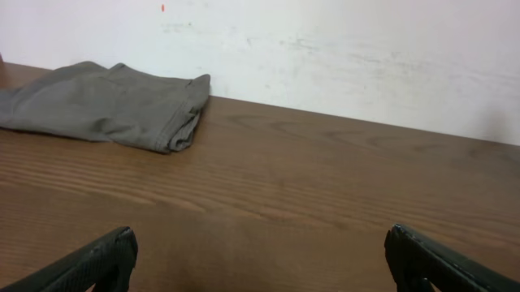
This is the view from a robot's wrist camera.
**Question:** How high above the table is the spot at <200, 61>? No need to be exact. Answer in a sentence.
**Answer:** The spot at <200, 61> is 7 centimetres above the table.

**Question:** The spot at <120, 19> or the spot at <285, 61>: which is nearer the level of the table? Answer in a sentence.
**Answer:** The one that's lower is the spot at <285, 61>.

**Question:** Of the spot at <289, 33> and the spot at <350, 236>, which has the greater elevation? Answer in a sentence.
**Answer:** The one that's higher is the spot at <289, 33>.

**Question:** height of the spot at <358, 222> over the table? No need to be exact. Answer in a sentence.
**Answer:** The spot at <358, 222> is 0 centimetres above the table.

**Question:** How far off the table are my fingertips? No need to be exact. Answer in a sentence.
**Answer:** The fingertips are 16 centimetres off the table.

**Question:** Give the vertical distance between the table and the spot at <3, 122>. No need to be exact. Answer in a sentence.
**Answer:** The spot at <3, 122> is 2 centimetres above the table.

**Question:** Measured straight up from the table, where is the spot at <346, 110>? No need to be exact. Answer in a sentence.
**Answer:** Relative to the table, the height of the spot at <346, 110> is 2 centimetres.

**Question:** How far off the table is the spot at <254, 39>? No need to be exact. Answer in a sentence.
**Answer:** Relative to the table, the height of the spot at <254, 39> is 14 centimetres.

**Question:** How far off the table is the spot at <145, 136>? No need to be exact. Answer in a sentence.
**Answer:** The spot at <145, 136> is 3 centimetres above the table.

